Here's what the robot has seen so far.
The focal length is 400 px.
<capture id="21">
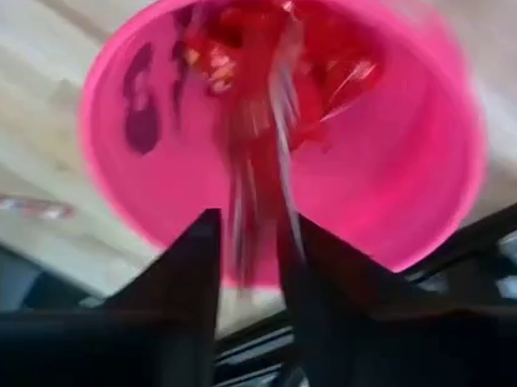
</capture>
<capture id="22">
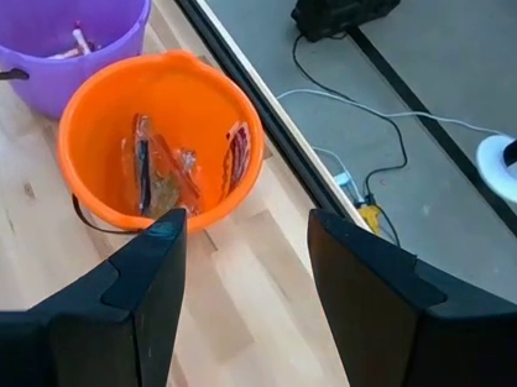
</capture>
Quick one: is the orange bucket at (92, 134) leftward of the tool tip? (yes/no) Yes.
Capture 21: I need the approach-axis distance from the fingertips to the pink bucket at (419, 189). 5.3 cm.
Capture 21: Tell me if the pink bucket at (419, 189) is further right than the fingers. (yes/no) Yes.
